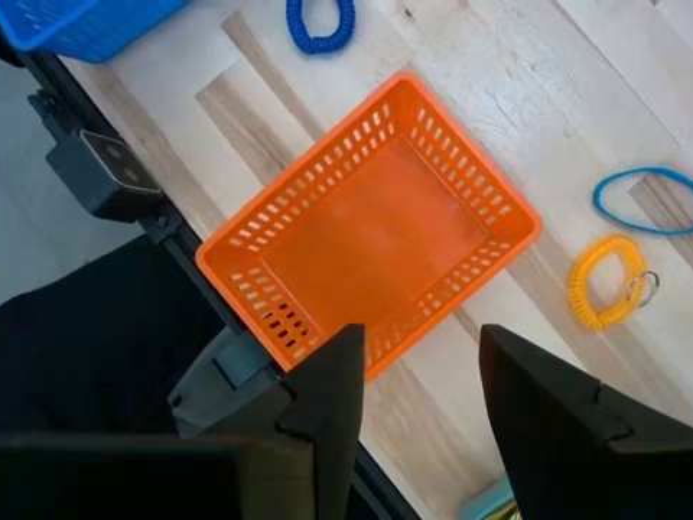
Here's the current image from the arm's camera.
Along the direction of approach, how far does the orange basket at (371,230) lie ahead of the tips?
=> 195 mm
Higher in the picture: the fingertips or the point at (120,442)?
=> the fingertips
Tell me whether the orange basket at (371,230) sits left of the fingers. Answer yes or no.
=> yes
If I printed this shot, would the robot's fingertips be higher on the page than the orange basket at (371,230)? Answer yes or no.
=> no
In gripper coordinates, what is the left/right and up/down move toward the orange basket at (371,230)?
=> 16 mm to the left and 32 mm down
